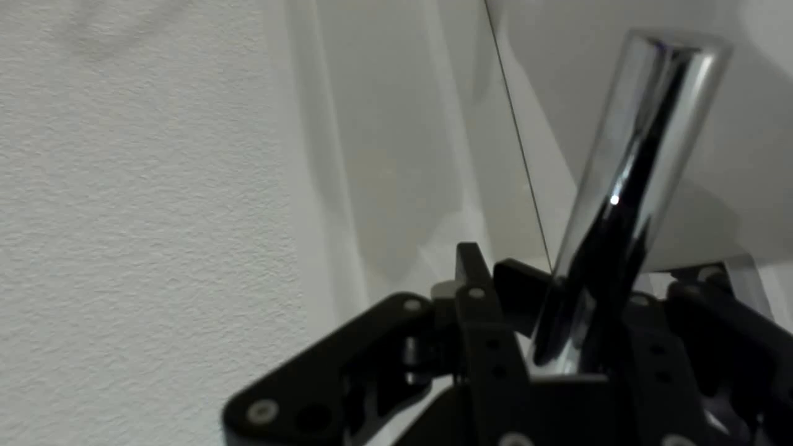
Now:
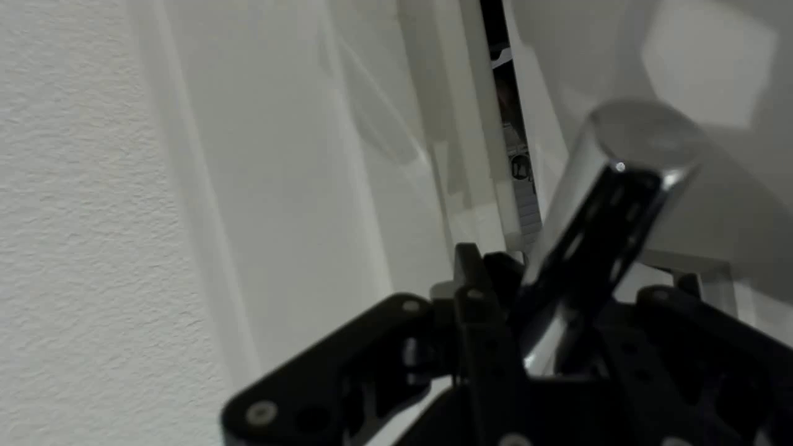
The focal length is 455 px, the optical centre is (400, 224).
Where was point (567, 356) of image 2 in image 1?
on the gripper
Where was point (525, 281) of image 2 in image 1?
on the gripper
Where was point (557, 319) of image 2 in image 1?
on the gripper
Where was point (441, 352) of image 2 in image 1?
on the gripper
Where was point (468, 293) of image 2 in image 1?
on the gripper
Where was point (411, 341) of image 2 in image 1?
on the gripper
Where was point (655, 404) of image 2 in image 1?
on the gripper
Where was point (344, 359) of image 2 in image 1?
on the gripper
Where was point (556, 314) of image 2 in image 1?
on the gripper
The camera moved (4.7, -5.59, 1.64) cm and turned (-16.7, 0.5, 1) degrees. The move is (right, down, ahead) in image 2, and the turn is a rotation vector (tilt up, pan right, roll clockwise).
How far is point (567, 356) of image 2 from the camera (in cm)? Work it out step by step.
Same point in image 1: it moves with the camera, so can't triangulate
Estimated depth ≈ 9.6 cm
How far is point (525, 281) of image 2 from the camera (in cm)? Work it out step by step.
Same point in image 1: it moves with the camera, so can't triangulate
Estimated depth ≈ 12.3 cm
